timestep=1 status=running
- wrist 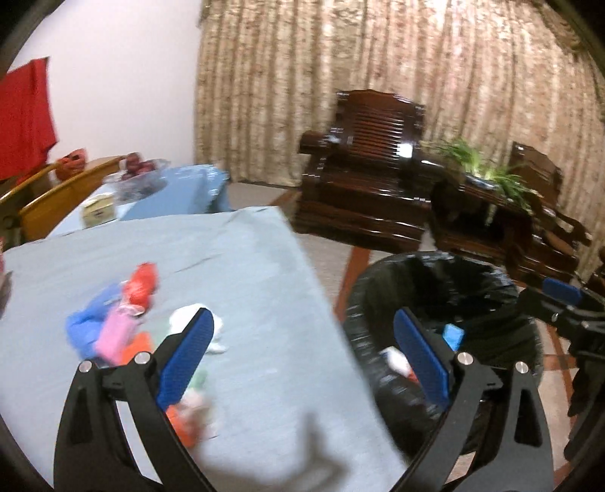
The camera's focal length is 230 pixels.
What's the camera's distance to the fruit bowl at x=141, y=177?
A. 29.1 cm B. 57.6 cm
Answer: B
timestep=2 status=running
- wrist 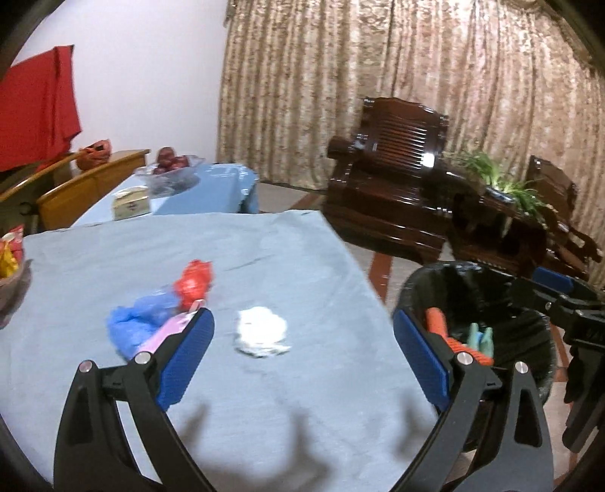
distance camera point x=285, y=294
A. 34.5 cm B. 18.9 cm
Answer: A
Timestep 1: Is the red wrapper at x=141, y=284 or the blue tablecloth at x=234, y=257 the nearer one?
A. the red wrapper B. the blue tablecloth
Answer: A
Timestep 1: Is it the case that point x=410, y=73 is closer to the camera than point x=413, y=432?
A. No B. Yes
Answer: A
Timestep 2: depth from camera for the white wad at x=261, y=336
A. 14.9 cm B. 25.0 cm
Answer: B
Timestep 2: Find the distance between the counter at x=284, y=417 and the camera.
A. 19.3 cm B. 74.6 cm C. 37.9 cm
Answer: A
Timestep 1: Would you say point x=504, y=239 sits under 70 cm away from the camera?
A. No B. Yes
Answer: A
